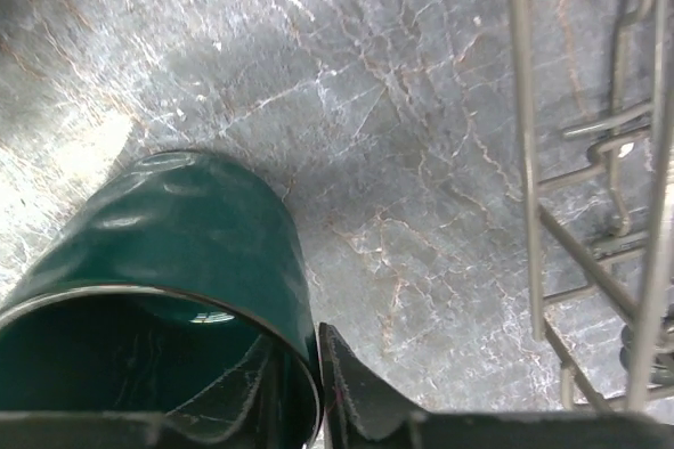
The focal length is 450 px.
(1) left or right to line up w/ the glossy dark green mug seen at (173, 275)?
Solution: left
